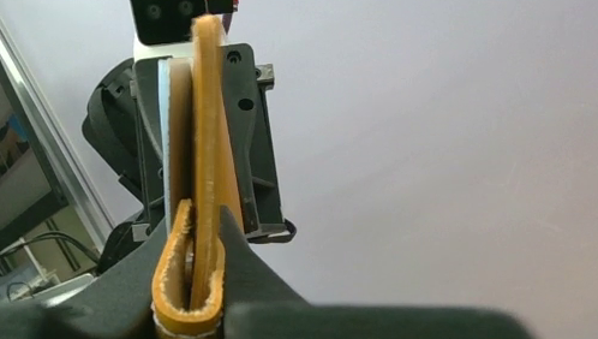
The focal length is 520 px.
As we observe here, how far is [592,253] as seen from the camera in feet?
2.204

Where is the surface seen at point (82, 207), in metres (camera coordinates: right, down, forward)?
(-0.301, 0.053, 0.685)

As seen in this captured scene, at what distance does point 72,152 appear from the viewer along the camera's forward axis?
69.4 cm

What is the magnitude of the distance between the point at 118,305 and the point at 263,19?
1.999 feet

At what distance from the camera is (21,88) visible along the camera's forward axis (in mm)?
664

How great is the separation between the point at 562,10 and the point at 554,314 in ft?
1.195

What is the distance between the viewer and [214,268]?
9.4 centimetres

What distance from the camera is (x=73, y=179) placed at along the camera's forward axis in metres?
0.684

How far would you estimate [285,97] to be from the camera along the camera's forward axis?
667 mm

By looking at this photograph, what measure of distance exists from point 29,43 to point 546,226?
71.5cm

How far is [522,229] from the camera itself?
26.51 inches

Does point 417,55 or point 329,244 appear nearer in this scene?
point 417,55

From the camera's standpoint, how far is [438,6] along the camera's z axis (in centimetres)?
63.2

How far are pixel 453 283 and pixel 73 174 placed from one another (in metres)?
0.524

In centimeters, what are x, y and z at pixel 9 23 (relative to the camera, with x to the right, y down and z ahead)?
(-40.8, -20.6, 67.1)

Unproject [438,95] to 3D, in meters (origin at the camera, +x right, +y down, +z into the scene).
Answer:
(0.166, -0.090, 0.651)

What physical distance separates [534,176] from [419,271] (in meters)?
0.179

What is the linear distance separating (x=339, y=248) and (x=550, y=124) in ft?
0.954

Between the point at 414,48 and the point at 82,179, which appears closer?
the point at 414,48

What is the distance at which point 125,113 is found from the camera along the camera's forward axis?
338 millimetres
